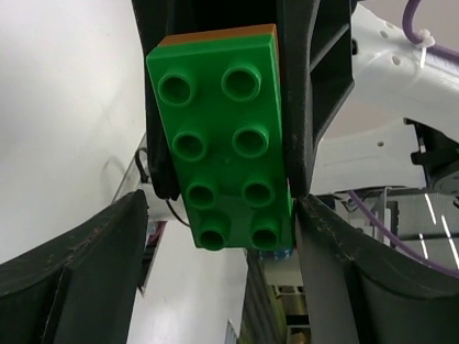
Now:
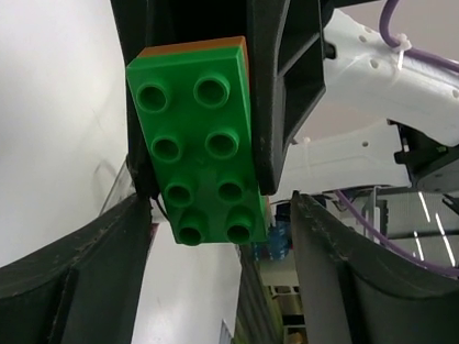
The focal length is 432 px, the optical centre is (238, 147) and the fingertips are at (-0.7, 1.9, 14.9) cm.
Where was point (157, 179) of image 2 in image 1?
[178, 179]
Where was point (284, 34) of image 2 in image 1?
[317, 23]
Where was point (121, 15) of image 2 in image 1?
[139, 2]
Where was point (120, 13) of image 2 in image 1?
[138, 0]
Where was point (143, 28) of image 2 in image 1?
[164, 15]
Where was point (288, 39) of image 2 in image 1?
[319, 28]
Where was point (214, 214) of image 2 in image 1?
[238, 217]
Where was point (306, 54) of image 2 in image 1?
[336, 46]
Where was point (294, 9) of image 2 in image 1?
out of view
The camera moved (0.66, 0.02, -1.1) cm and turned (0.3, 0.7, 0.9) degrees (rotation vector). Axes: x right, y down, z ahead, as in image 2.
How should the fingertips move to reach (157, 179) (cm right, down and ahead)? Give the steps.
Same point in image 1: (178, 179)
Lens distortion: small
Without the rotation = (178, 179) rotated by (-0.3, -0.7, -0.9) degrees = (173, 182)
Disparity in x = 173 − 157 = 16 px
Pixels from centre = 173 − 238 = -65 px
Depth = (focal length × move right − pixels from centre × move ahead) / disparity = (432 × 0.66 − (-65) × (-1.1)) / 16 = (285.12 − 71.5) / 16 = 213.62 / 16 = 13.4 cm
Right of the camera = (x − centre x) × depth / focal length = (157 − 238) × 13.4 / 432 = -2.5 cm
Down from the camera = (y − centre y) × depth / focal length = (179 − 147) × 13.4 / 432 = 1.0 cm
From the fingertips = (right, down, depth) − fingertips = (-2.5, 1.0, 13.4) − (-0.7, 1.9, 14.9) = (-1.8, -0.9, -1.5) cm
Would the fingertips close on that exact spot? maybe
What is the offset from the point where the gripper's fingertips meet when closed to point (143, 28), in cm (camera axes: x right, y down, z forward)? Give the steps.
Same point in image 1: (164, 15)
Lens distortion: small
Without the rotation = (164, 15) rotated by (-0.3, -0.7, -0.9) degrees = (157, 18)
Disparity in x = 157 − 143 = 14 px
Pixels from centre = 157 − 238 = -81 px
Depth = (focal length × move right − pixels from centre × move ahead) / disparity = (432 × 0.66 − (-81) × (-1.1)) / 14 = (285.12 − 89.1) / 14 = 196.02 / 14 = 14.0 cm
Right of the camera = (x − centre x) × depth / focal length = (143 − 238) × 14.0 / 432 = -3.1 cm
Down from the camera = (y − centre y) × depth / focal length = (28 − 147) × 14.0 / 432 = -3.9 cm
From the fingertips = (right, down, depth) − fingertips = (-3.1, -3.9, 14.0) − (-0.7, 1.9, 14.9) = (-2.4, -5.8, -0.9) cm
Would the fingertips close on that exact spot? no
